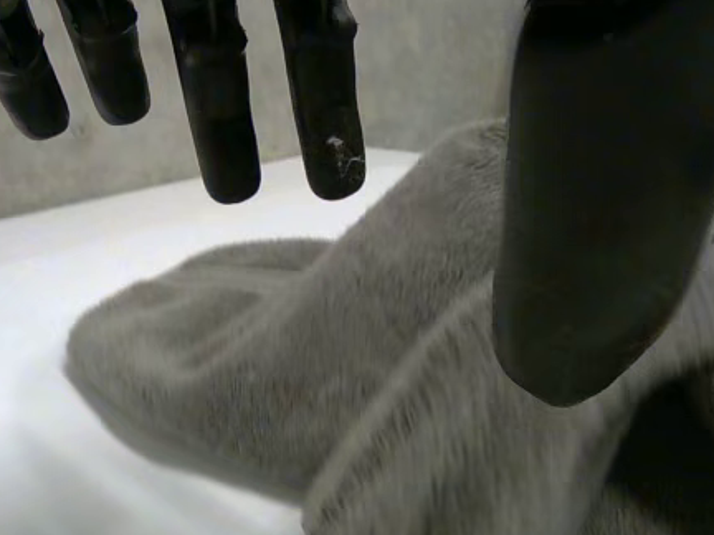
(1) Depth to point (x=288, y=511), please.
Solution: 0.22 m from the camera.
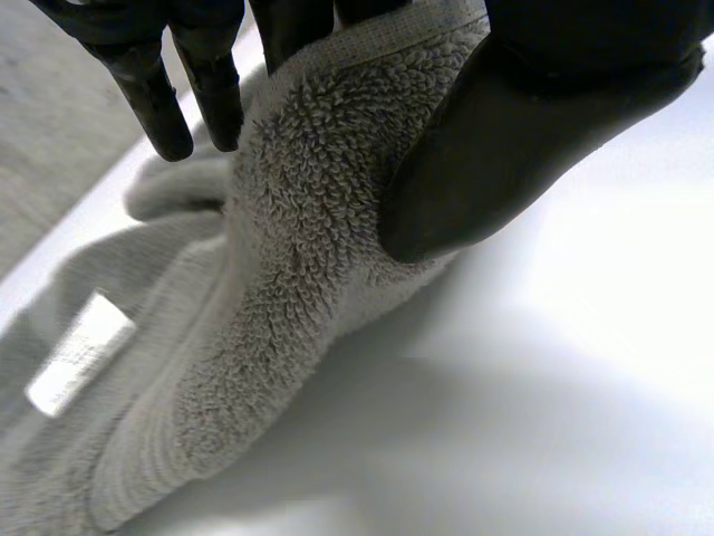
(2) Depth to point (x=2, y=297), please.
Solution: 0.50 m from the camera.
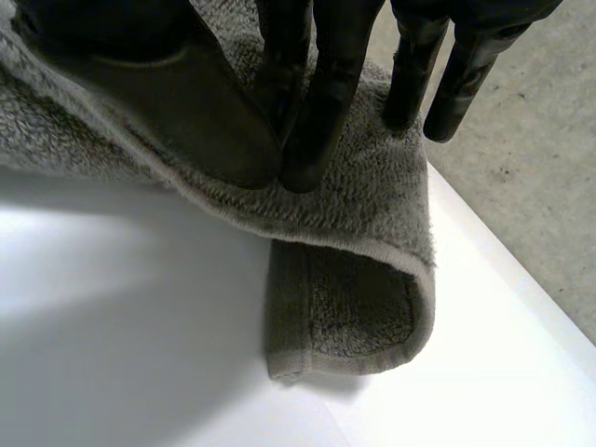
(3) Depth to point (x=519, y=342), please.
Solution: 0.35 m from the camera.
